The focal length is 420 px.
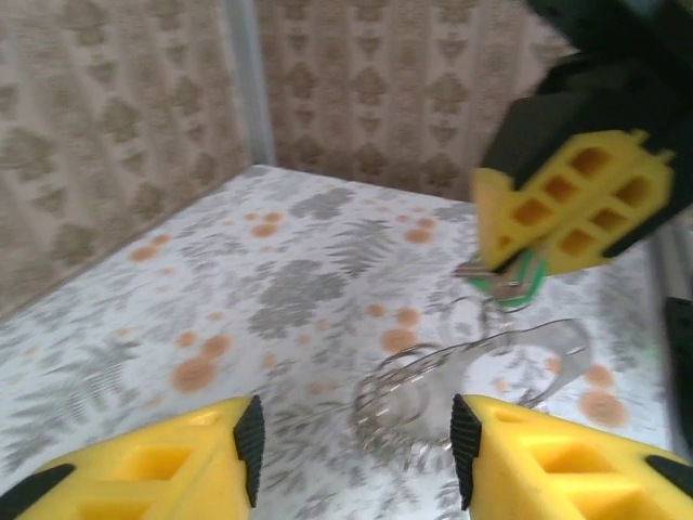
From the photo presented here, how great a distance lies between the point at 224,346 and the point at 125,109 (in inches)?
16.47

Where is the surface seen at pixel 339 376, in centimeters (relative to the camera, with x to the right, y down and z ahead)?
(-1.1, 11.8, 43.1)

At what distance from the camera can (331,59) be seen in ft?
2.46

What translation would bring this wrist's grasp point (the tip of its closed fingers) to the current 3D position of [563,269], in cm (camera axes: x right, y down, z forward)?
(7.6, -3.1, 6.0)

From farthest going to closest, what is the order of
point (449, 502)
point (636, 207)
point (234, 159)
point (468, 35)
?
point (234, 159) → point (468, 35) → point (449, 502) → point (636, 207)

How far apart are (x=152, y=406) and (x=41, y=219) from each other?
33.7 centimetres

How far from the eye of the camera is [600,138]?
0.13m

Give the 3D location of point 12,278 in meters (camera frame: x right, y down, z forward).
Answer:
(-0.443, 0.024, 0.547)

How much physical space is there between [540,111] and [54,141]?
0.63 metres

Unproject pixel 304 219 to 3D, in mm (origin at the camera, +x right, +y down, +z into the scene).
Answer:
(-74, -67, 691)

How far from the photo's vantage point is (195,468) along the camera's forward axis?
0.06 m

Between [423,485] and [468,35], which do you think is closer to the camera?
[423,485]

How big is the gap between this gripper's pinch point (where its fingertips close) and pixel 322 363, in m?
0.36

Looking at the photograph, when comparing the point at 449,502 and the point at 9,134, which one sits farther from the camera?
the point at 9,134

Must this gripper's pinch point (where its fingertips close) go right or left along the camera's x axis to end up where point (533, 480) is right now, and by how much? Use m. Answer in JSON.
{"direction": "right", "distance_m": 0.024}

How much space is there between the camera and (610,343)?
0.45 metres

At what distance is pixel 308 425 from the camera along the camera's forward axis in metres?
0.39

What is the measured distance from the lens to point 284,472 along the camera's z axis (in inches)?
13.84

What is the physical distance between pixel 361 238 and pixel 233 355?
269 millimetres

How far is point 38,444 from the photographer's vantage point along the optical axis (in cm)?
37.8

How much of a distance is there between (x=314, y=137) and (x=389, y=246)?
35.7 centimetres

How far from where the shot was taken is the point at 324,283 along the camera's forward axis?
55.6cm

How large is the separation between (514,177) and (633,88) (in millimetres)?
40

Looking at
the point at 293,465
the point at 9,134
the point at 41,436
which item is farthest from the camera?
the point at 9,134

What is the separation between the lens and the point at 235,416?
0.08 metres

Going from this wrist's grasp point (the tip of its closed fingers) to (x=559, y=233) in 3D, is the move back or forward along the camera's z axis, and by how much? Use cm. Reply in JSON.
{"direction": "forward", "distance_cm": 5.1}
